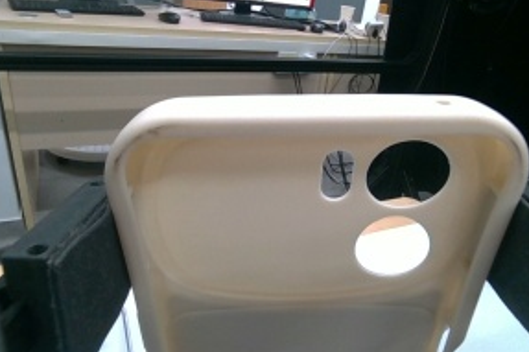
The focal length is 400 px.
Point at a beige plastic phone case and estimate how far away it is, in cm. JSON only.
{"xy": [270, 312], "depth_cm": 9.0}
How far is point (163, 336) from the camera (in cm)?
8.8
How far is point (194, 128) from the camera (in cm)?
6.7
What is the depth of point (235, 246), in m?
0.08
